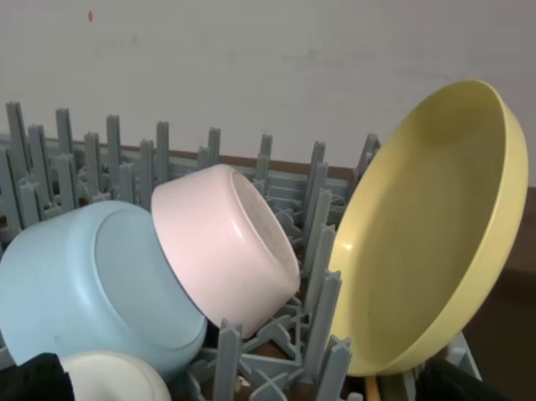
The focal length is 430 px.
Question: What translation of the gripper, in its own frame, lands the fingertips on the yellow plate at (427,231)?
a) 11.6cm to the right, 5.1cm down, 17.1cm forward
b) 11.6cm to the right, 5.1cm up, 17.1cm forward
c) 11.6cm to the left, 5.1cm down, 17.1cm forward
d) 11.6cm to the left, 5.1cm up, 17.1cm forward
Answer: a) 11.6cm to the right, 5.1cm down, 17.1cm forward

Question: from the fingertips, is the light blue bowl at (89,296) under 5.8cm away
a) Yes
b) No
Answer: b) No

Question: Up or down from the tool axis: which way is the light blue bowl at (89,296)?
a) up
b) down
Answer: b) down

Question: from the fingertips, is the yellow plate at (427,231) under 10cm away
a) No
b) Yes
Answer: a) No

